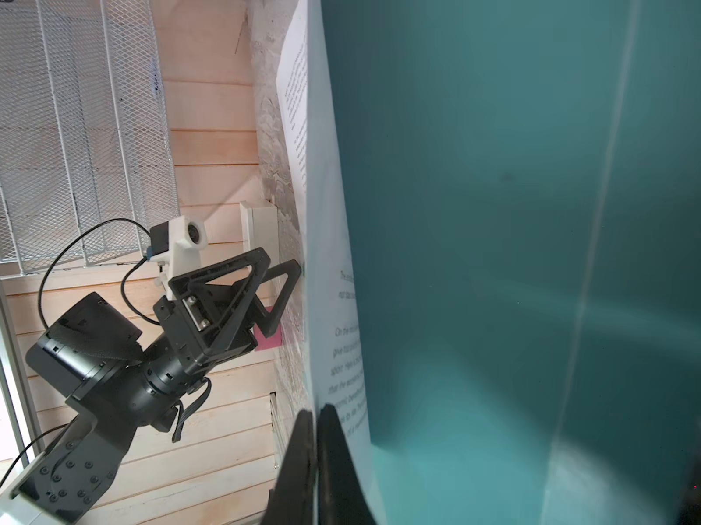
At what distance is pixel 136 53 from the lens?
13.11 inches

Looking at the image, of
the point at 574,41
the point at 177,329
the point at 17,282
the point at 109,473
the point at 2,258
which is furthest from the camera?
the point at 17,282

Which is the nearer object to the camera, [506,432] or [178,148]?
[506,432]

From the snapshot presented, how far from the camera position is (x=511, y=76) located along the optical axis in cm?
8.2

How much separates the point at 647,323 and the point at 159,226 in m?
0.320

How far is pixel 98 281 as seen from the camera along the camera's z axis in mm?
462

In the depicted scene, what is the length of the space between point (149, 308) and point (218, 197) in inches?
9.29

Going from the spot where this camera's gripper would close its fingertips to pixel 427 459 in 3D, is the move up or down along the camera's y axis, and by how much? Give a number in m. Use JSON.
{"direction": "down", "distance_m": 0.032}

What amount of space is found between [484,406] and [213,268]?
0.645 ft

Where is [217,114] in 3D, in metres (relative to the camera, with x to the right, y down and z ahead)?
(-0.237, -0.245, 0.486)

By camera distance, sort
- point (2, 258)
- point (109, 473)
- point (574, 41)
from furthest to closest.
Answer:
point (2, 258) → point (109, 473) → point (574, 41)

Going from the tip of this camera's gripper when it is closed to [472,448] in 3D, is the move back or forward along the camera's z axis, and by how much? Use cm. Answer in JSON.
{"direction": "forward", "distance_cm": 1.8}

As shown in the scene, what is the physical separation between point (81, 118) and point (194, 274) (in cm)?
38.8

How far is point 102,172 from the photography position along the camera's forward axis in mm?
409

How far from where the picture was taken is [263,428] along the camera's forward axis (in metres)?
0.653

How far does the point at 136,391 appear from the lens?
24.6cm

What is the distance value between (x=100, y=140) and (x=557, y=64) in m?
0.562

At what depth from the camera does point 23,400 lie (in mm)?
414

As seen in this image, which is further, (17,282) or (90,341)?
(17,282)

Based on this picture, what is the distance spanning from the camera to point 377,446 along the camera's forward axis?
180mm

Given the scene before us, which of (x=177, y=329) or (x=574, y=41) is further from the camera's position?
(x=177, y=329)

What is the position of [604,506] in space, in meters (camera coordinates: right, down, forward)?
(0.057, 0.052, 0.077)

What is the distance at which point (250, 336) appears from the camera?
0.286 m

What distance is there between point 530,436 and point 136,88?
487 mm

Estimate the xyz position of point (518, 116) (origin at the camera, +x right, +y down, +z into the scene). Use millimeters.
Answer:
(42, -35, 82)

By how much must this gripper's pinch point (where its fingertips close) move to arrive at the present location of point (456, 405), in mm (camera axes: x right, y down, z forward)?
(53, 1, 23)

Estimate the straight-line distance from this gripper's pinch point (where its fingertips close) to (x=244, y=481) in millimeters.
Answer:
740
